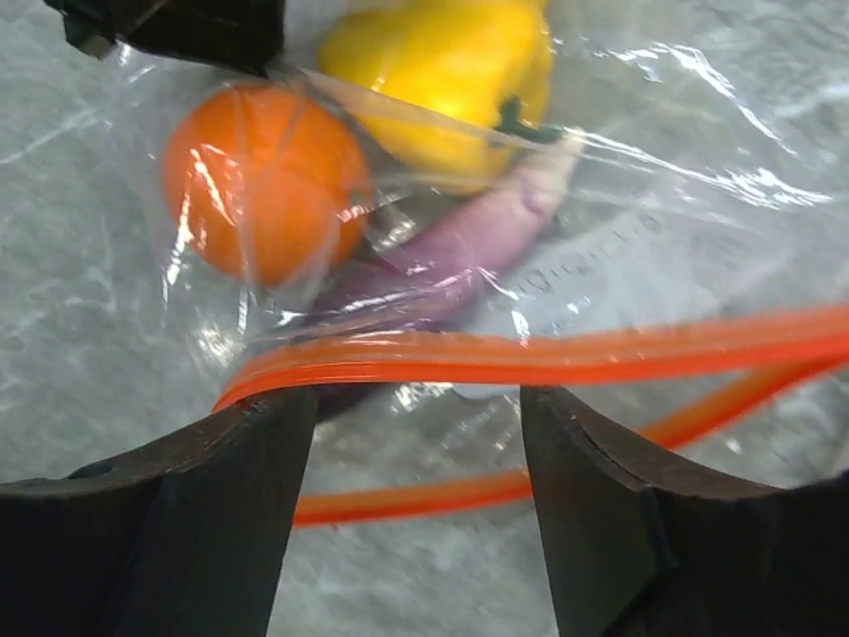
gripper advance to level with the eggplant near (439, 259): 7.8 cm.
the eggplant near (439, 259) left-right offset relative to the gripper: Right 0.7 cm.
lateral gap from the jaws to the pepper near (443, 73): Right 0.7 cm.
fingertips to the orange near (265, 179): 8.8 cm.
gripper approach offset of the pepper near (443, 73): 10.3 cm.
